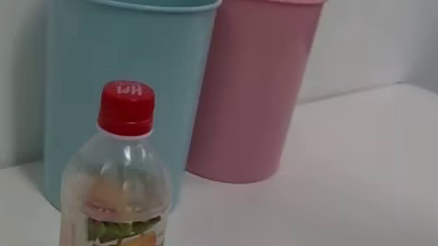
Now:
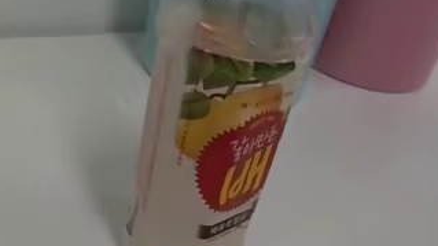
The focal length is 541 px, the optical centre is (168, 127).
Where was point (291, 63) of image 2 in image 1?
[158, 217]
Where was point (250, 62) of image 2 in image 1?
[129, 223]
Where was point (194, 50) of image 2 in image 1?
[90, 219]
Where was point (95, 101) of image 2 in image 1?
[8, 235]
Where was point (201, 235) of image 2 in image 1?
out of view
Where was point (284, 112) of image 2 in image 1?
[160, 245]
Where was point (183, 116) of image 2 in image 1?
out of view
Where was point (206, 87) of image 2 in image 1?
[102, 242]
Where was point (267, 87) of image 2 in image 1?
[143, 235]
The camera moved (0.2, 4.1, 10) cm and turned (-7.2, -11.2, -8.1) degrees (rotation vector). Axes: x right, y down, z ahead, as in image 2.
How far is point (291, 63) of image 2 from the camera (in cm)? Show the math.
Match in image 1: (158, 217)
Lens distortion: small
Without the rotation = (158, 217) rotated by (7.2, 11.2, 8.1) degrees = (256, 154)
Shift in y = 154 - 63 = 91 px
Pixels from centre = 154 - 127 = 27 px
Depth = (focal length * move down - pixels from centre * move ahead) / shift = (541 * 4.1 - 27 * 10) / 91 = (2218.1 - 270) / 91 = 1948.1 / 91 = 21.4 cm
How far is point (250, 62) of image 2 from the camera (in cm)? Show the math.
Match in image 1: (129, 223)
Lens distortion: small
Without the rotation = (129, 223) rotated by (7.2, 11.2, 8.1) degrees = (226, 155)
Shift in y = 155 - 62 = 93 px
Pixels from centre = 155 - 127 = 28 px
Depth = (focal length * move down - pixels from centre * move ahead) / shift = (541 * 4.1 - 28 * 10) / 93 = (2218.1 - 280) / 93 = 1938.1 / 93 = 20.8 cm
